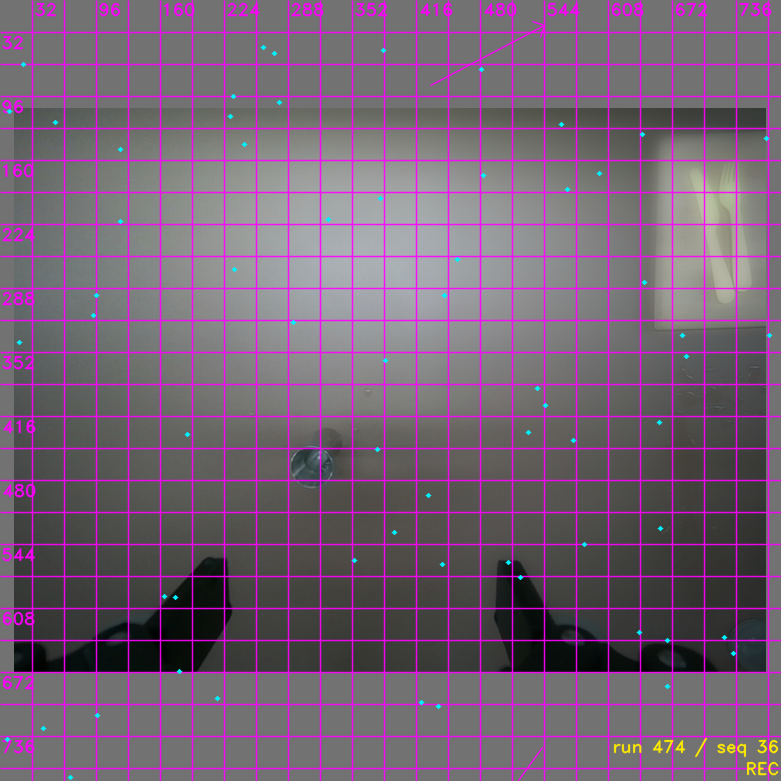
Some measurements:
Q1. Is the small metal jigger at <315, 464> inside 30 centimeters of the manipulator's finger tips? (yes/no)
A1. No.

